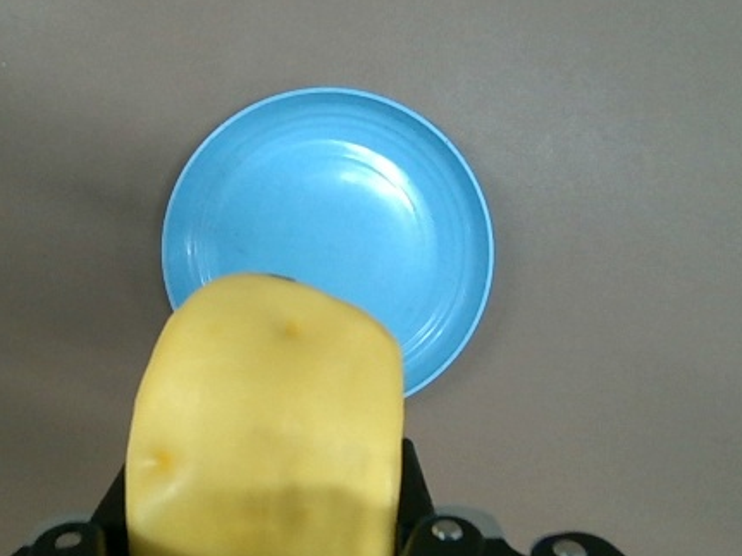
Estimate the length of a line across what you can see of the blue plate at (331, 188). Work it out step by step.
Physical span ~ 18.5 cm
Edges: (185, 167), (490, 282)
Span in the image = sqrt((490 - 185)**2 + (282 - 167)**2) = 326 px
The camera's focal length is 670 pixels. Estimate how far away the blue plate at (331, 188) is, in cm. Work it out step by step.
Depth = focal length * physical span / span in the image = 670 * 18.5 / 326 = 38.0 cm
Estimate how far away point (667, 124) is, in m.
0.38
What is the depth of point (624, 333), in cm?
39.1
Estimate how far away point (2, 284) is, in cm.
41.2
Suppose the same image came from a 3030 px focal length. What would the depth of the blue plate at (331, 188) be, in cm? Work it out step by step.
Depth = focal length * physical span / span in the image = 3030 * 18.5 / 326 = 171.9 cm
